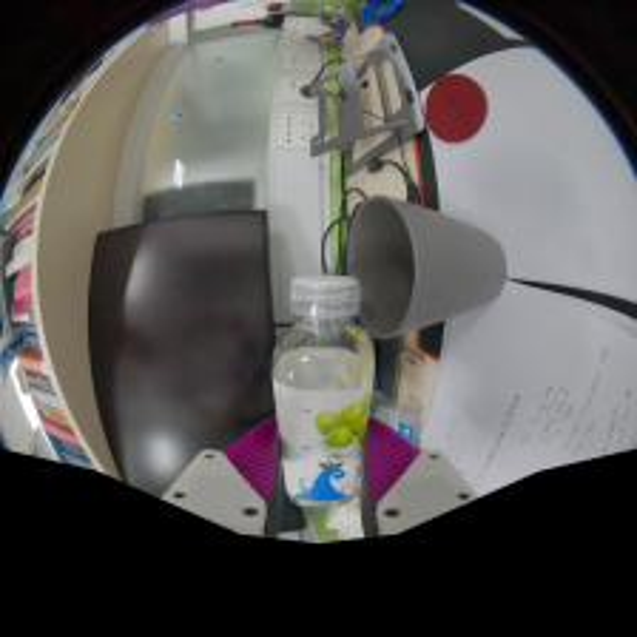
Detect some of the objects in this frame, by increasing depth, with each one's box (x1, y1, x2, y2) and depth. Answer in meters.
gray cup: [347, 196, 506, 338], 0.103 m
black monitor: [88, 210, 273, 495], 0.312 m
white power outlet: [279, 111, 318, 148], 0.367 m

